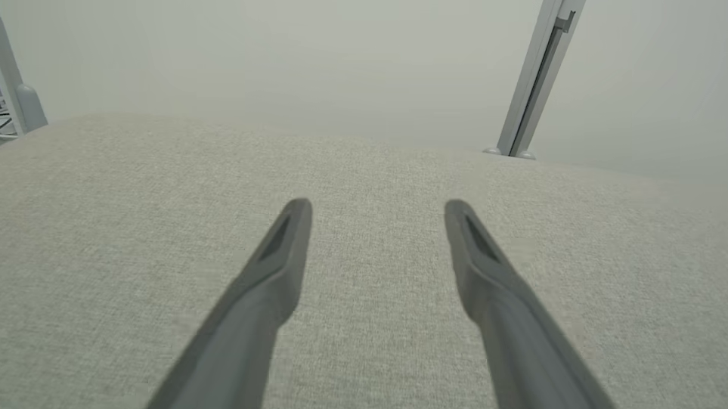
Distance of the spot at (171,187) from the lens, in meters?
0.307 meters.

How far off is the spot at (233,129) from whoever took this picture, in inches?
17.2 inches.

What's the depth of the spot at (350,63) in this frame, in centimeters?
66.4 centimeters.

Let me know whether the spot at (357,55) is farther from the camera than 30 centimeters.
Yes.

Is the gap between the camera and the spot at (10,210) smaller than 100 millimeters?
No.

